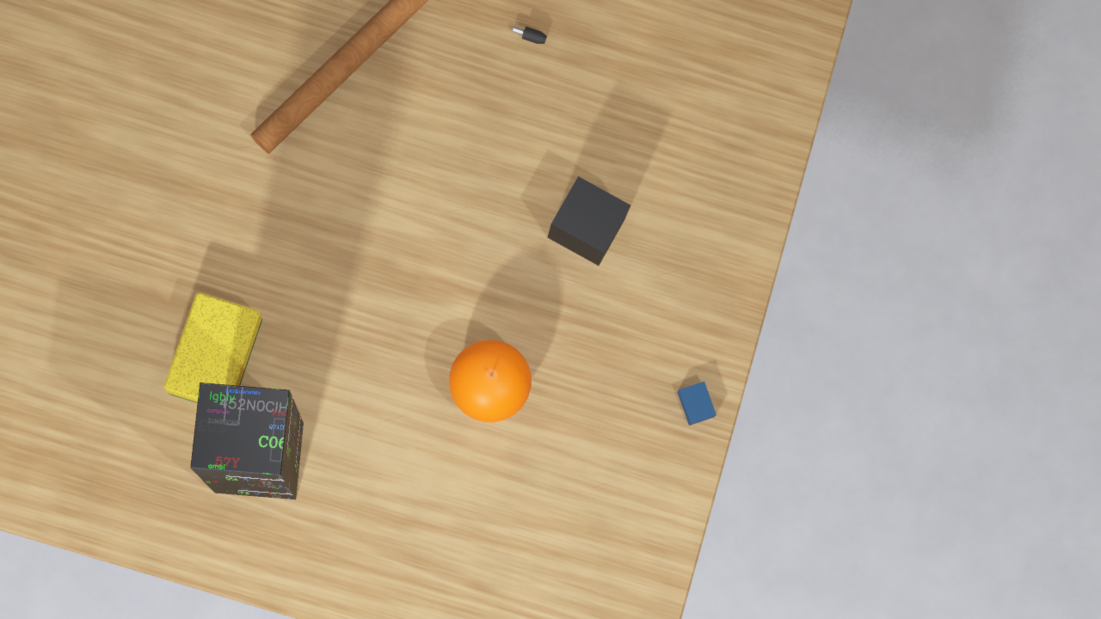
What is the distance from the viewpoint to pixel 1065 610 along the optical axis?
2.549 metres

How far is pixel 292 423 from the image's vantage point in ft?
5.527

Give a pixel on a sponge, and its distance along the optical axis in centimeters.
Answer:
(212, 346), 179.9 centimeters

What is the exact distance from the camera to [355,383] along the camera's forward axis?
1.834 meters

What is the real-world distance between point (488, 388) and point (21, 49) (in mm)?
539

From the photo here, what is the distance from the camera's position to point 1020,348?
260.8 centimetres

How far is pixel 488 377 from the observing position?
177.4 centimetres

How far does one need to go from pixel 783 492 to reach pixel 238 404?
108.7 cm

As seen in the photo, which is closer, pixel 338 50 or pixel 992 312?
pixel 338 50

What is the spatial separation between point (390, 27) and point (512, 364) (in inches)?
13.38

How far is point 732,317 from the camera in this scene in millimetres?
1867

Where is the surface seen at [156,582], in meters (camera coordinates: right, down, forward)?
(-0.479, 0.333, 2.486)

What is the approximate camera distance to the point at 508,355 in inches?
70.32

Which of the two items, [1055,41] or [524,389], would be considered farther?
[1055,41]

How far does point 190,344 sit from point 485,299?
0.267 m

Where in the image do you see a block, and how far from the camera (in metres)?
(697,403), 1.836 metres

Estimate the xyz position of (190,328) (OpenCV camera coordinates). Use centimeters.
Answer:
(-31.8, 1.7, 180.1)

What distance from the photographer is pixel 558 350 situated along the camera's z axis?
6.074 feet
